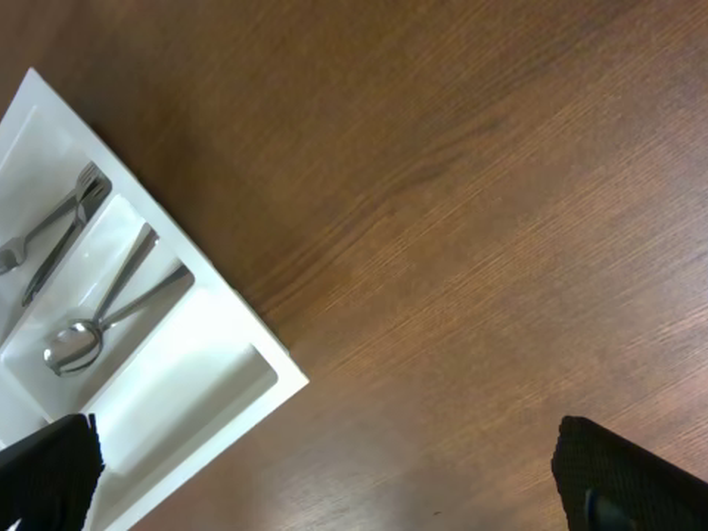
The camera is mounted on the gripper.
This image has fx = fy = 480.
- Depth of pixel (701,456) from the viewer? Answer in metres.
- 0.358 metres
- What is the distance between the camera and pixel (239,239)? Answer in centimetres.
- 40.7 centimetres
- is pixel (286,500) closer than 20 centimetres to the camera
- no
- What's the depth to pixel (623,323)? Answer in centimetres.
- 35.0 centimetres
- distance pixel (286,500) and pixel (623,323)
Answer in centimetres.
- 33.4 centimetres
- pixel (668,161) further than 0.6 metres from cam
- no
